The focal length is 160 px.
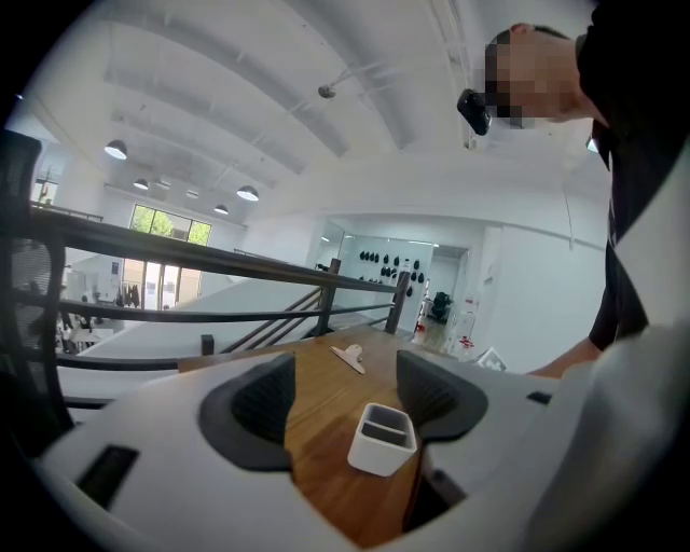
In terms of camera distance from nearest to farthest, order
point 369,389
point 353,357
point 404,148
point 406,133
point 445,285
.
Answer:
point 369,389 < point 353,357 < point 406,133 < point 404,148 < point 445,285

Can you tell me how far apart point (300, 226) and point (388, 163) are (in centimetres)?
251.2

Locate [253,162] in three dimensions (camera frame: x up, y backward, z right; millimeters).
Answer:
(3055, -3590, -2520)

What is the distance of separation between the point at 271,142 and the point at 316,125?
129.8cm

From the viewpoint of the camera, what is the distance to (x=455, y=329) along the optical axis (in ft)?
8.537

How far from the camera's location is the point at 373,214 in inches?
106.06

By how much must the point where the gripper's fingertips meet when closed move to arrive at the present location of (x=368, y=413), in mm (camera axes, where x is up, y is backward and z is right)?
(-219, -142, 36)

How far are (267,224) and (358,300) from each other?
3.821 metres

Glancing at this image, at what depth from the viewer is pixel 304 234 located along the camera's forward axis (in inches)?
149.96

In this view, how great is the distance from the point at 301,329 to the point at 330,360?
2.342m

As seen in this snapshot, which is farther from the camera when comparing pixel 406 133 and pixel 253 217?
pixel 253 217

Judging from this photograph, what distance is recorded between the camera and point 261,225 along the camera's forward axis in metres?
5.198

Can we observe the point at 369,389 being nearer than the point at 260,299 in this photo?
Yes

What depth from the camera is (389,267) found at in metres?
4.362

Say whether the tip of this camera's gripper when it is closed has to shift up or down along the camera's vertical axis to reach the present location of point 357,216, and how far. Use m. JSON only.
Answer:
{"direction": "up", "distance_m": 1.150}

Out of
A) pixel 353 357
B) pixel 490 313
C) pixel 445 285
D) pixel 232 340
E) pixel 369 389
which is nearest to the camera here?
pixel 369 389

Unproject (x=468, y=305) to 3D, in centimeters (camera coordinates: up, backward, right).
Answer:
(-60.2, -251.6, 225.2)

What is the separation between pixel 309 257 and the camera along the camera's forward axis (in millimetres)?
3805

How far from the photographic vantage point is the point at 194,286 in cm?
502.6

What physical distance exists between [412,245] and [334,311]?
145.91 inches

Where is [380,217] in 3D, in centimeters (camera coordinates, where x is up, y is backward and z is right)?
(100.0, -277.6, 62.0)

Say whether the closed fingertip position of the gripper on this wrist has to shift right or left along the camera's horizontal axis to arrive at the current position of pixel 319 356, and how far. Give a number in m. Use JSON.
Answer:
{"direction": "left", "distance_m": 0.100}

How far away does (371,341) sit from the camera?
2.577 ft

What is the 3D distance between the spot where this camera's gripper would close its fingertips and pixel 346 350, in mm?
534

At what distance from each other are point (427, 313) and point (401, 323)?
259.3 cm

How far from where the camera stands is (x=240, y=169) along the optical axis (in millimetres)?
3744

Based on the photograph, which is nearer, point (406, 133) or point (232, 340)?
point (232, 340)
